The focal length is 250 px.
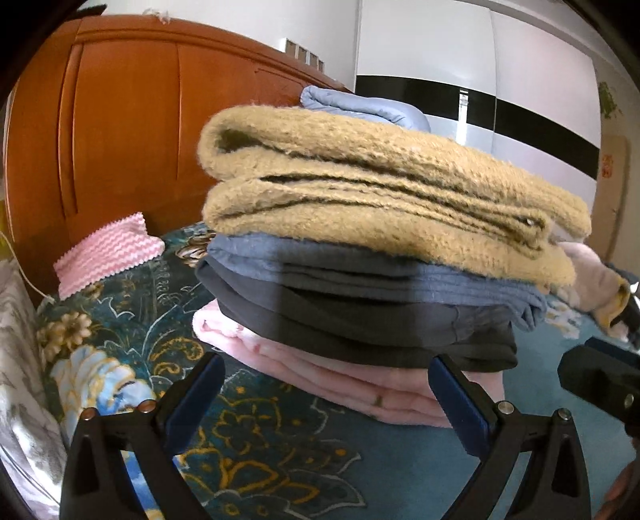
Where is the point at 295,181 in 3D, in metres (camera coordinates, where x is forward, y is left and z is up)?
(0.121, 0.014, 0.052)

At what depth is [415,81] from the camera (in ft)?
4.047

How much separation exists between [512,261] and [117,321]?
15.04 inches

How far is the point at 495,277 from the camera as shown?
0.383 feet

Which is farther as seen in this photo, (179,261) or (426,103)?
(426,103)

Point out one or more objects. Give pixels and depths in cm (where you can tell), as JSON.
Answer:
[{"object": "pink striped cloth", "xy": [107, 248]}, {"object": "grey-blue garment", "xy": [360, 272], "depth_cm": 13.7}, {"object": "white wardrobe", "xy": [499, 92]}, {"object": "folded tan knit sweater", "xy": [380, 187], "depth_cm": 11.6}, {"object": "orange wooden headboard", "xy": [119, 132]}]

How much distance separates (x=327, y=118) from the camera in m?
0.109

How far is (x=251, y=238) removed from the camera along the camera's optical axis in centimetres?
14.4

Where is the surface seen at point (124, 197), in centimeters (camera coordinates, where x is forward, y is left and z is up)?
(35.8, 40.7, 17.2)

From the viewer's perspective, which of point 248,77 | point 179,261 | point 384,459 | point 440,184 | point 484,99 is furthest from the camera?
point 484,99

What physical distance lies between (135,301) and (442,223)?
1.141 feet

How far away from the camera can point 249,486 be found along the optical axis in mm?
113

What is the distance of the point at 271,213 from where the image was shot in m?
0.131

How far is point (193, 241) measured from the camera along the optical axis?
0.445 m

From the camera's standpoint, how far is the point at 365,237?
0.395 ft

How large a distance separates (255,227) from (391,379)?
132mm

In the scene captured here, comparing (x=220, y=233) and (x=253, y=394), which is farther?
(x=253, y=394)

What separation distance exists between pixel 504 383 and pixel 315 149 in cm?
30.7
